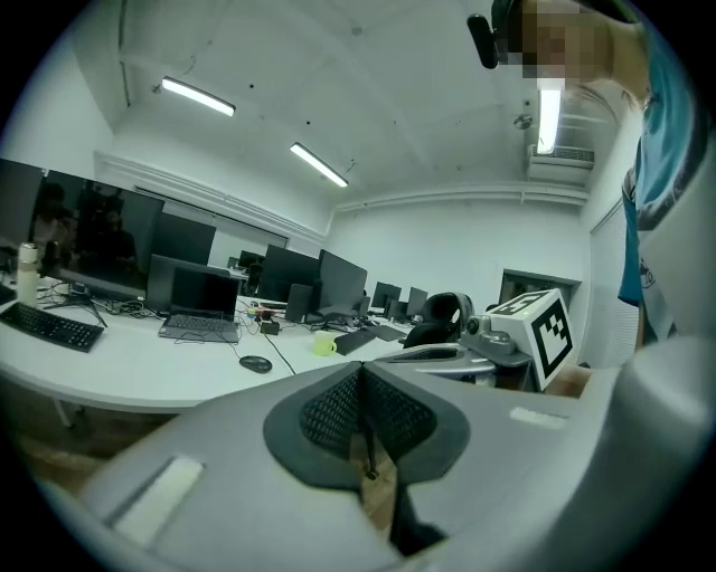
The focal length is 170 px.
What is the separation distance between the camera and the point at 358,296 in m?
1.243

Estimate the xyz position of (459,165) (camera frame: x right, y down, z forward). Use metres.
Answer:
(1.626, -1.910, 2.205)

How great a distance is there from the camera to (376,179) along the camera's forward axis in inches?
122.55

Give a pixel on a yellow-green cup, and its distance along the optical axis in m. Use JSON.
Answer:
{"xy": [326, 345], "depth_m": 0.698}

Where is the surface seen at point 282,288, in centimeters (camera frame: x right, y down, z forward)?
(-52.9, 4.4, 110.2)

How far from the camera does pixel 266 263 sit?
1006 millimetres

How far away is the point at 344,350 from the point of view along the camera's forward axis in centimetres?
79.0

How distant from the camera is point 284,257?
1.081 meters

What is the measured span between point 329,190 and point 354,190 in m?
0.631

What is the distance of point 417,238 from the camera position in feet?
9.158

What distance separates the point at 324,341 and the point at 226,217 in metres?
3.724

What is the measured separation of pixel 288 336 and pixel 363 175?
3387 mm

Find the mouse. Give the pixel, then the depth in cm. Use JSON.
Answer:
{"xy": [255, 363], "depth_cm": 45.3}

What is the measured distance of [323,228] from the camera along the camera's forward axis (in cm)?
409.3

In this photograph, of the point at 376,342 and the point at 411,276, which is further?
the point at 411,276

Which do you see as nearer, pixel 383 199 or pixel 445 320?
pixel 445 320

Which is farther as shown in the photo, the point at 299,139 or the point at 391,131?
the point at 299,139

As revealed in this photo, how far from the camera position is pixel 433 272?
2543 millimetres

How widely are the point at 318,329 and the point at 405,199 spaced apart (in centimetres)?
278.8
